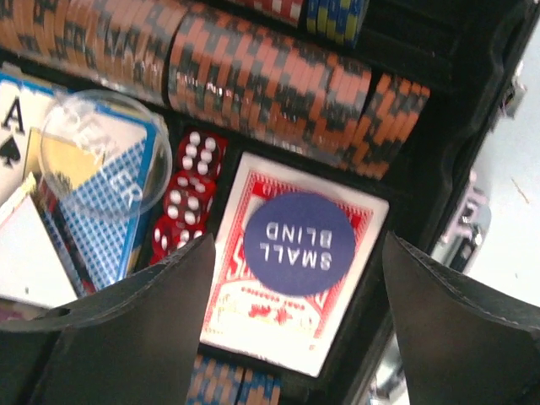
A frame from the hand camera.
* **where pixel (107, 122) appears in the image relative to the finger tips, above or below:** above
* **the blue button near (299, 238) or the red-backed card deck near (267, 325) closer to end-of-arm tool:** blue button
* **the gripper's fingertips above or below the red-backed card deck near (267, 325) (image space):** above
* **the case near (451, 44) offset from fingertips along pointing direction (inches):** 2.2
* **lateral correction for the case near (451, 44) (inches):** 2.4 to the right
